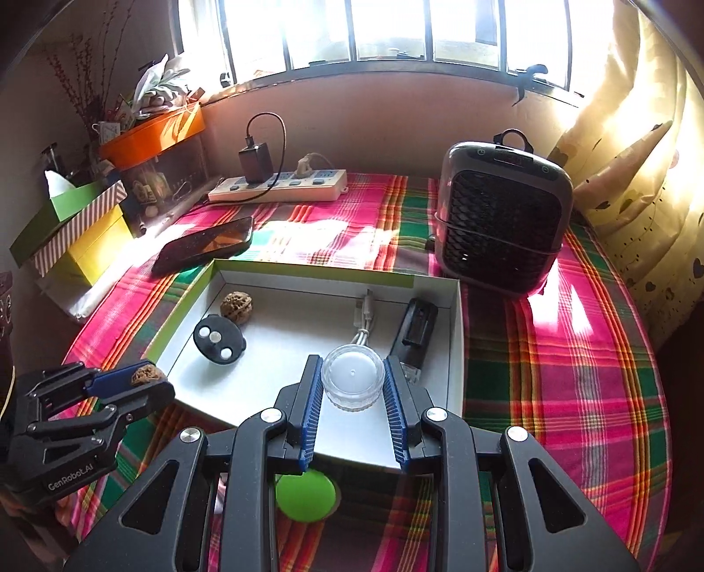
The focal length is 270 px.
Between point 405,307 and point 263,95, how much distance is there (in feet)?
1.721

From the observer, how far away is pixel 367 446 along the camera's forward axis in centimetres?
15.7

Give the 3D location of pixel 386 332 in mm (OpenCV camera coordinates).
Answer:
(29, 30, 216)

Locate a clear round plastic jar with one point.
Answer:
(353, 381)

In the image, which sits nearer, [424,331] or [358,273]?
[424,331]

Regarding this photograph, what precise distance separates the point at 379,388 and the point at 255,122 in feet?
1.963

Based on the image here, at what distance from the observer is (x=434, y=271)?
264 millimetres

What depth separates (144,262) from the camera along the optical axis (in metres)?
0.341

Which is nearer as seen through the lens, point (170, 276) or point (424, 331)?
point (424, 331)

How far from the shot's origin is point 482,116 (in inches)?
14.22

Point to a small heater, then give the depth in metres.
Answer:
(502,216), 0.181 metres

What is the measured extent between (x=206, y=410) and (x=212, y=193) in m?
0.399

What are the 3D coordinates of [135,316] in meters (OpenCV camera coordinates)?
(-0.269, 0.027, 0.261)

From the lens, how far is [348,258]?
28.8cm

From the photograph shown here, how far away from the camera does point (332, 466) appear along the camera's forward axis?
0.490ft

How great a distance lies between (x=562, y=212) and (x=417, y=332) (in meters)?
0.148

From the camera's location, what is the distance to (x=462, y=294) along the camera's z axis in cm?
23.8

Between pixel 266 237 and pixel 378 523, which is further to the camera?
pixel 266 237

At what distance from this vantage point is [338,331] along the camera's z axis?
8.71 inches

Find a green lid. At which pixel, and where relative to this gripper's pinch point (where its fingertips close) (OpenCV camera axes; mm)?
[305, 495], offset (-25, 70, -15)
